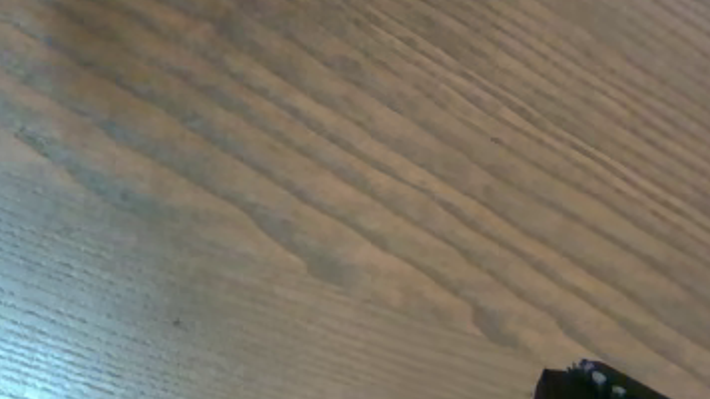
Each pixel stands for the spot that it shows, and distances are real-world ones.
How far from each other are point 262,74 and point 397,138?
0.060 metres

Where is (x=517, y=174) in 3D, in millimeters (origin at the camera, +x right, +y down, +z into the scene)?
(65, -11, 282)

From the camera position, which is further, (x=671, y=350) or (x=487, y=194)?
(x=671, y=350)

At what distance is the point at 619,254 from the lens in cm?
31.5

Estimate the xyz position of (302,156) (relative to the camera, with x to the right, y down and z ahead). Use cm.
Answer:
(-2.0, -1.6, 24.0)

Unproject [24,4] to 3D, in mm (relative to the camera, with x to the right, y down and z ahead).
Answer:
(-104, -62, 189)

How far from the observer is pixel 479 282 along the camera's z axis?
28.6 cm

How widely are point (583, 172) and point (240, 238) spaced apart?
0.153 m

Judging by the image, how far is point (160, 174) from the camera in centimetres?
21.9

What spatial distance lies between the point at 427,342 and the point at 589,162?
0.104m

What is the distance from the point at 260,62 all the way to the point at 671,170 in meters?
0.200

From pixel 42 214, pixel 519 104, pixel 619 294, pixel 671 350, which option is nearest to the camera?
pixel 42 214

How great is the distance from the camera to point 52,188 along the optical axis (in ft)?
0.670

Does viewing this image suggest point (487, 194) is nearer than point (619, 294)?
Yes

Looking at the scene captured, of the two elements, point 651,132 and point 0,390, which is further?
point 651,132

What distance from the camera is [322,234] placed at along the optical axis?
0.820 feet

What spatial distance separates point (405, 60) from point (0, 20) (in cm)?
14.4

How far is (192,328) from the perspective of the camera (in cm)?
23.6

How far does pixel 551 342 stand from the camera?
0.309 m

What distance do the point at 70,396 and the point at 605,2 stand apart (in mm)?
261

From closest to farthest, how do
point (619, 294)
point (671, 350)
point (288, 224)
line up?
point (288, 224) < point (619, 294) < point (671, 350)

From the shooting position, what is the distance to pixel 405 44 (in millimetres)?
248

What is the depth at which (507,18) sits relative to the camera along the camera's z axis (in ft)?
0.867
